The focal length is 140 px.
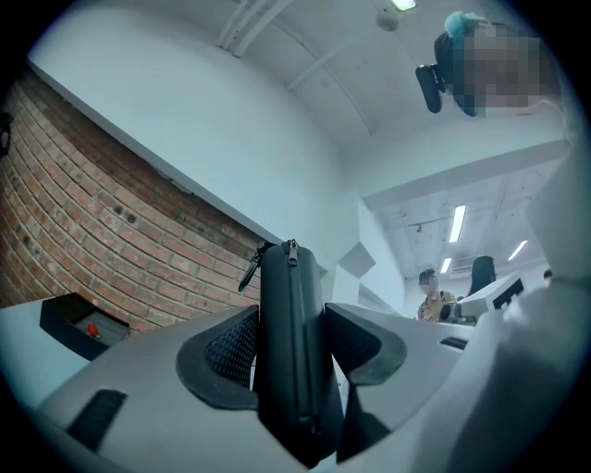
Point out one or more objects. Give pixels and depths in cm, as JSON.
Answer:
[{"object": "case", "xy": [291, 315], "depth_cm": 8.4}]

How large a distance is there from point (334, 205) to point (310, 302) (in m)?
1.205

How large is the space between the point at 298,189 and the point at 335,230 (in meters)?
0.441

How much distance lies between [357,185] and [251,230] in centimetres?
105.6

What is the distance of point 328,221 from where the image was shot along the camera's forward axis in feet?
3.518

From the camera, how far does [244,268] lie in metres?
0.662

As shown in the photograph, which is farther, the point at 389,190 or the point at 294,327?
the point at 389,190

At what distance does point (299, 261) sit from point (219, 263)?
0.599 metres

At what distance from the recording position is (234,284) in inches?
23.95

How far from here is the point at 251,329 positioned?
0.080 metres

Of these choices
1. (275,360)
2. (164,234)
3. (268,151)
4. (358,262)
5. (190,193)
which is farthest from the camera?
(358,262)

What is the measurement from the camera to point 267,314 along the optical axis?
0.088m

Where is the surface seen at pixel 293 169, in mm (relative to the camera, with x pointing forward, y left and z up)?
(904, 12, 457)

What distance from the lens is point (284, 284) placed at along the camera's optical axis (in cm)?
9.4

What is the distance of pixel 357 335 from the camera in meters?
0.060

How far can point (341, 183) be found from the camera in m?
1.385

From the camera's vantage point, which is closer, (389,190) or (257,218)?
(257,218)

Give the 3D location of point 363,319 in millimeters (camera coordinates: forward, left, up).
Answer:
(64, -37, -44)
